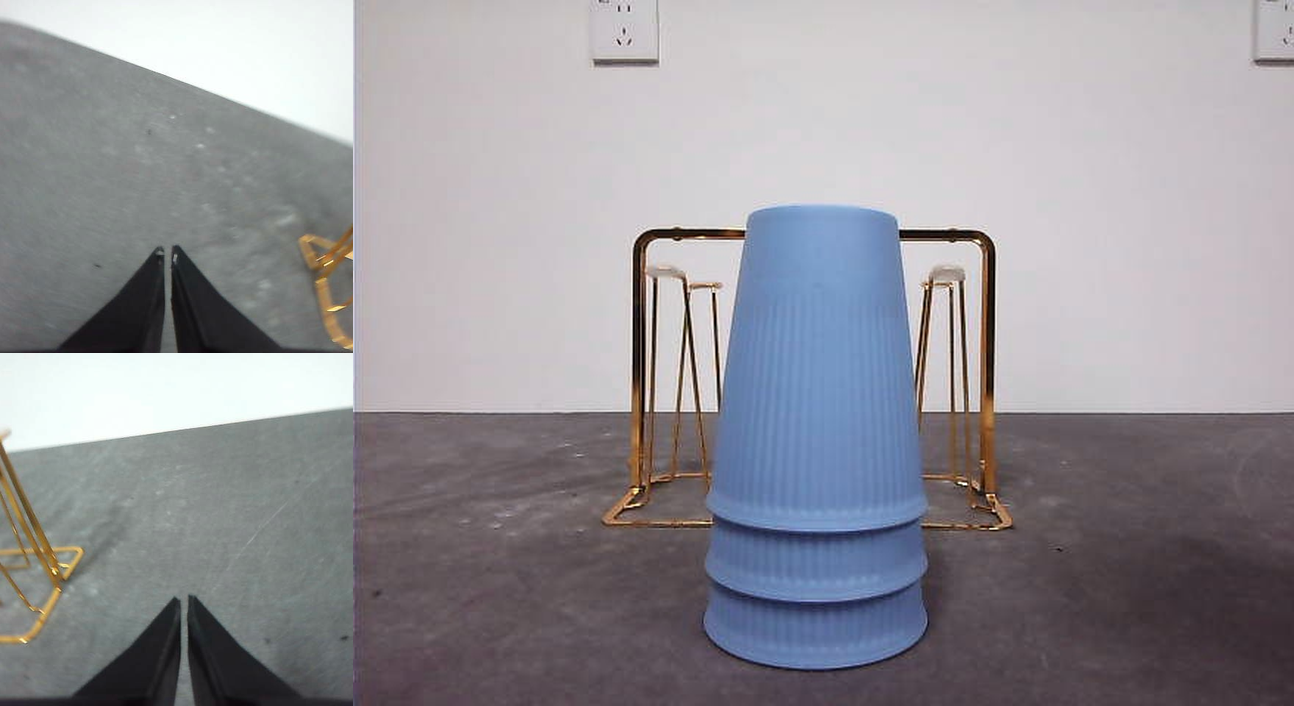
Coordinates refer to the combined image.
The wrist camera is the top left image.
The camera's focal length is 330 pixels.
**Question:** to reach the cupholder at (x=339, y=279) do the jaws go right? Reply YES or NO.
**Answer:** YES

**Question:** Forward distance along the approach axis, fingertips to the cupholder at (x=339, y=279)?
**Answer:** 0.188 metres

